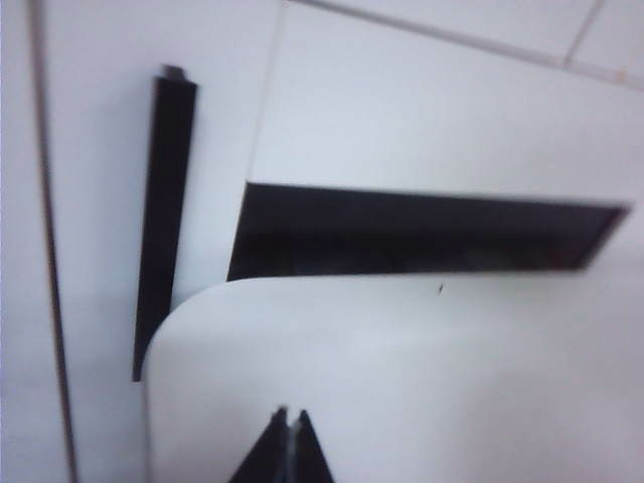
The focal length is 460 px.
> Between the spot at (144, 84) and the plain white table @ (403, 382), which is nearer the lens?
The spot at (144, 84)
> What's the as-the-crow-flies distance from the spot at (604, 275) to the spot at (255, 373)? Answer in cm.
~25.0 centimeters
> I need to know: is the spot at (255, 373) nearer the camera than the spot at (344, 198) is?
Yes
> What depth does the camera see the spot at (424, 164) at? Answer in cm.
~22.1 centimeters
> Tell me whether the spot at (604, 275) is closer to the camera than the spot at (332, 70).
No
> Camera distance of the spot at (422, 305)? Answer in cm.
~22.9 centimeters
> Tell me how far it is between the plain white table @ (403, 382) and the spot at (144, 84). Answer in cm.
~14.8 centimeters
